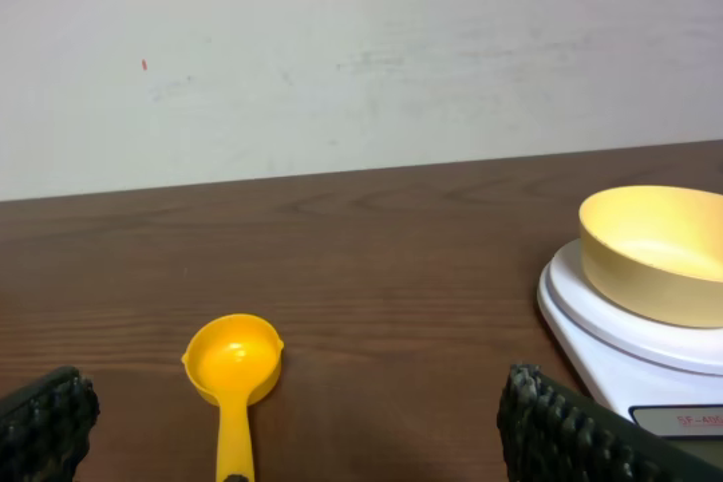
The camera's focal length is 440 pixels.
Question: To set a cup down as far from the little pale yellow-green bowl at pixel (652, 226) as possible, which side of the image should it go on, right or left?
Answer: Left

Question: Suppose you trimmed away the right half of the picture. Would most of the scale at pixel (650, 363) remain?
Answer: No

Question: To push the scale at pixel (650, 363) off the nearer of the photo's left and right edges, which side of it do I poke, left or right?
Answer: Left

